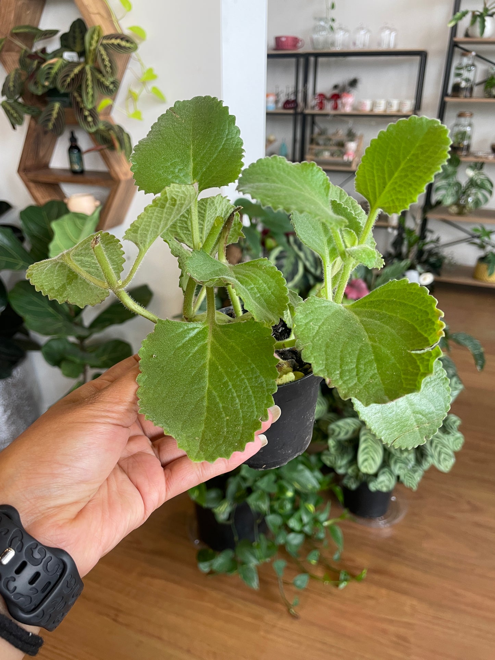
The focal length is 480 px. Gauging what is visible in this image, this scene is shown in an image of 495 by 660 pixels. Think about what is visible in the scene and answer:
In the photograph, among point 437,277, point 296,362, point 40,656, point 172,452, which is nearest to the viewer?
point 296,362

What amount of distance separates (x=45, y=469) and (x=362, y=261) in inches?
19.6

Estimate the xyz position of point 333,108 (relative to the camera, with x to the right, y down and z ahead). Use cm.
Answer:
(73, -188, 407)

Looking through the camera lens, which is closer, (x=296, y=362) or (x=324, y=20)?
(x=296, y=362)

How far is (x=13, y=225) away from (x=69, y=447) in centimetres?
142

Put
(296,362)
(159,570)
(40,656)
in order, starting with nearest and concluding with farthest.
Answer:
(296,362) → (40,656) → (159,570)

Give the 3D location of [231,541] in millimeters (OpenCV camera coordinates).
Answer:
(-51, 659, 1494)

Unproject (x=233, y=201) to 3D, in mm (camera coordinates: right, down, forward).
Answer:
(-42, -390, 1452)

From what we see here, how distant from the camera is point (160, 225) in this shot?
1.48 ft

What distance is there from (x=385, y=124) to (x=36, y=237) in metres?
3.46

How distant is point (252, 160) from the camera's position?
59.2 inches

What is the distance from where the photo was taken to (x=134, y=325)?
183 centimetres

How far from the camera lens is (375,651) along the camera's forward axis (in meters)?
1.20

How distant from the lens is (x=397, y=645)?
1.21 meters

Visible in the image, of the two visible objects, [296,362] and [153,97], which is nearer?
[296,362]

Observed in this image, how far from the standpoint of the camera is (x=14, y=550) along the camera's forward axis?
0.60 m

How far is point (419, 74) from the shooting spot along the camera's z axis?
3.72 metres

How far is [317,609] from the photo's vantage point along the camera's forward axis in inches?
51.5

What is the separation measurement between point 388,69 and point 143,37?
132 inches

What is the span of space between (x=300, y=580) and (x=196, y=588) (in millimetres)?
307

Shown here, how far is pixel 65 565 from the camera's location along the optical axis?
637 millimetres

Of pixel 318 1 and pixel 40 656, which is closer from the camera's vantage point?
pixel 40 656

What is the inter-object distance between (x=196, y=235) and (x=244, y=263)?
0.08 meters
